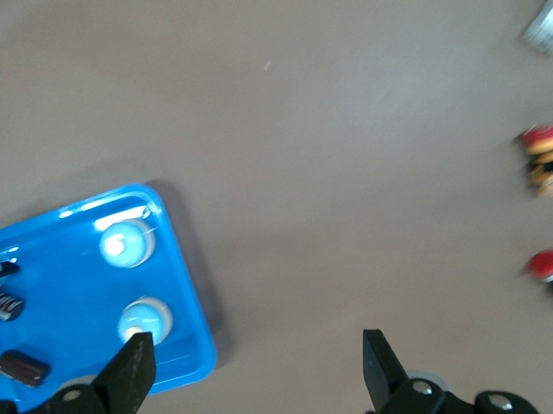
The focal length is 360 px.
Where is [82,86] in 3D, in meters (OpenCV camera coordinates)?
(-0.251, -0.155, 0.458)

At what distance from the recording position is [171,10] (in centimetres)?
44.0

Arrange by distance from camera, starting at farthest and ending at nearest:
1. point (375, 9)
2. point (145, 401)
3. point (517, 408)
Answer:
point (145, 401), point (375, 9), point (517, 408)

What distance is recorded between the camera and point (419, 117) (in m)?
0.427

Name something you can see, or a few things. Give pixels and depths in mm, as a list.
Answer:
- dark cylinder [21,368]: 476 mm
- tray [183,289]: 440 mm
- red push button [547,266]: 405 mm

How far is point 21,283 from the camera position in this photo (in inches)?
19.12

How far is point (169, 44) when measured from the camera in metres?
0.444

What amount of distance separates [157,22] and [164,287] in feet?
1.111

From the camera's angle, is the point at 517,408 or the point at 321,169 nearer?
the point at 517,408

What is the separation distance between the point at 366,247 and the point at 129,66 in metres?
0.378

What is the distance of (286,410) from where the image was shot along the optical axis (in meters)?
0.476

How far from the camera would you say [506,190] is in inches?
16.76

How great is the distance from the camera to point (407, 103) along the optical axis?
427 millimetres

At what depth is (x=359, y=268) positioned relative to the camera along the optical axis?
1.475 feet

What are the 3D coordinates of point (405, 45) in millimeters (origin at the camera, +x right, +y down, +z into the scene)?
(155, -194, 421)

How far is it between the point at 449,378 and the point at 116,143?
20.86 inches

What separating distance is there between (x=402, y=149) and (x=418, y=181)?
0.045 meters

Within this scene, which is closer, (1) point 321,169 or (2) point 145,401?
(1) point 321,169
